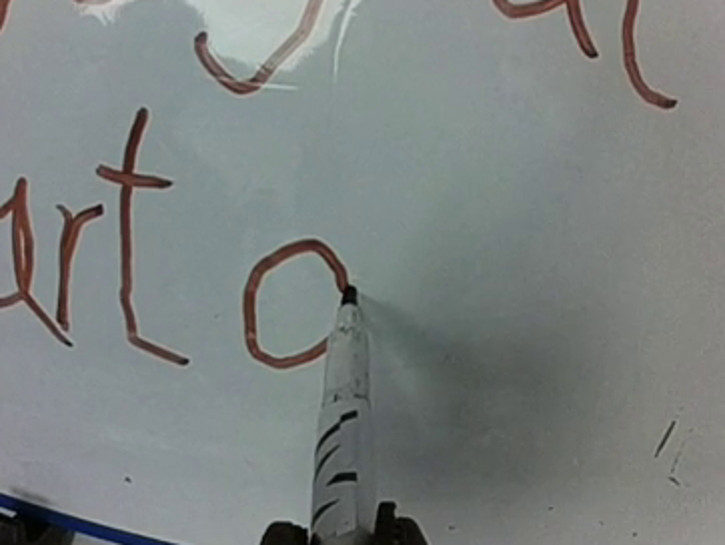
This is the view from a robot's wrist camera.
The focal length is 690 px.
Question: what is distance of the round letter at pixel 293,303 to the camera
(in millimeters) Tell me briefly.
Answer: I'd estimate 150mm.

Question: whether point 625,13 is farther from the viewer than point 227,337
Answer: No.

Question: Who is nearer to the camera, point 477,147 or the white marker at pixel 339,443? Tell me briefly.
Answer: The white marker at pixel 339,443 is the nearer one.

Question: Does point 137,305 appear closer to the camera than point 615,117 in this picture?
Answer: No.

